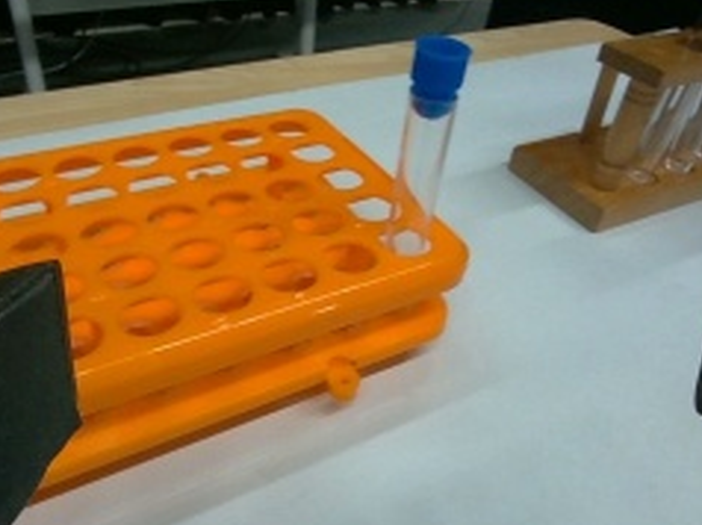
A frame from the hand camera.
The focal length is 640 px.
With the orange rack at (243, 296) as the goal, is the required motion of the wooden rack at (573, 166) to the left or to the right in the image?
left

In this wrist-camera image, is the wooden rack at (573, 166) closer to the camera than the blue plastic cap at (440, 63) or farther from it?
farther

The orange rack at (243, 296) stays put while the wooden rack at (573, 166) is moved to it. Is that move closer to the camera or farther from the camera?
closer

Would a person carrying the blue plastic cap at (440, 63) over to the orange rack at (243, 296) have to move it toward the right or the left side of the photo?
left

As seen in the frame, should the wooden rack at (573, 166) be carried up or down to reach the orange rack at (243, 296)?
down

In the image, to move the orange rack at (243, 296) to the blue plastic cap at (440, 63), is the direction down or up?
up

